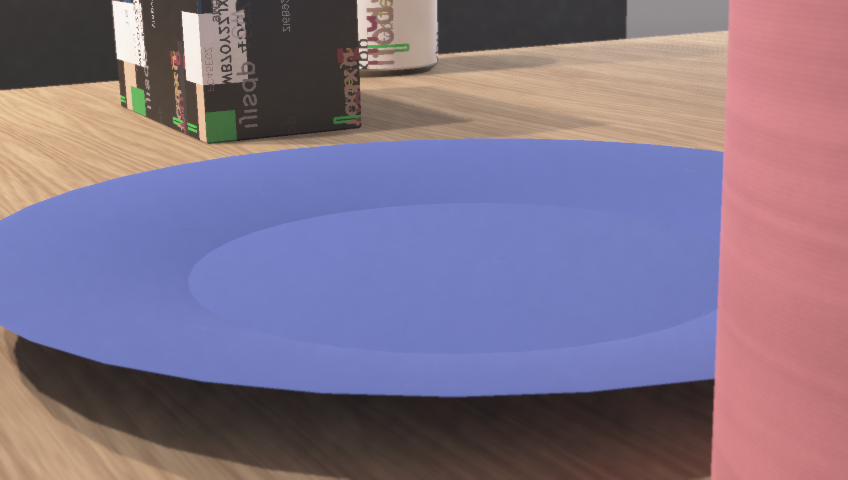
depth from camera for pixel (687, 131)
Report lengths in centimetres. Answer: 48.3
Compare the depth of pixel (703, 396) and the plate at (385, 268). Which is farther? Answer: plate at (385, 268)
Range to pixel (731, 386) (centimetres)? Answer: 14.1
